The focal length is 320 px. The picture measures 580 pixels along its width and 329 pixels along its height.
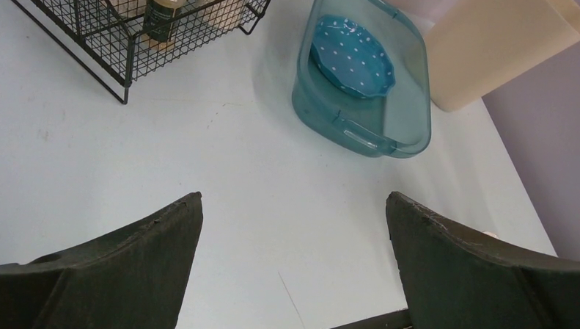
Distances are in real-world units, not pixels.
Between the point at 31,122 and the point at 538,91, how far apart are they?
999 millimetres

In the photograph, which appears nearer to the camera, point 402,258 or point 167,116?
point 402,258

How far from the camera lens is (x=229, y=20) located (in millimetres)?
463

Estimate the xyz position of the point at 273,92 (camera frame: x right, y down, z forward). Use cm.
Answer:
(-2.7, -11.5, 50.2)

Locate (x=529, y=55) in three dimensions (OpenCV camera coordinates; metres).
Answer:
(0.432, -0.196, 0.551)

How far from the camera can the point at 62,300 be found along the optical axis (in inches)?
2.43

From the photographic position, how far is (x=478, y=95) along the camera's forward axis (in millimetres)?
669

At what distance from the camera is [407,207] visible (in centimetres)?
12.0

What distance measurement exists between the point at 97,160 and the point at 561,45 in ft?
2.372

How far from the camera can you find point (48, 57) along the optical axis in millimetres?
363

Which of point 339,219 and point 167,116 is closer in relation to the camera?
point 167,116

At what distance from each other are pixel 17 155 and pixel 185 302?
0.219 metres

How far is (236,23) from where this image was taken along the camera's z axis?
0.480 m

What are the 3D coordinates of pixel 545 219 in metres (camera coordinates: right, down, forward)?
(0.621, 0.133, 0.745)

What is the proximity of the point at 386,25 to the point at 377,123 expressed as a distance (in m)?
0.234

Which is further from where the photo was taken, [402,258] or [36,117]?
[36,117]

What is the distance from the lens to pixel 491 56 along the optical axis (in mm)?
584

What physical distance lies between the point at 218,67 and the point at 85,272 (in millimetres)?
441

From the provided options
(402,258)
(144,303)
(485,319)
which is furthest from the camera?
(402,258)

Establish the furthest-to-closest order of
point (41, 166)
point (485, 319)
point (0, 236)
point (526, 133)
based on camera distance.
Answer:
1. point (526, 133)
2. point (41, 166)
3. point (0, 236)
4. point (485, 319)

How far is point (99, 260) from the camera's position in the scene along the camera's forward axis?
0.243 ft

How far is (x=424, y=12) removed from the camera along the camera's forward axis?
2.908ft

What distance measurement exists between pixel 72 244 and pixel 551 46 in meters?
0.749
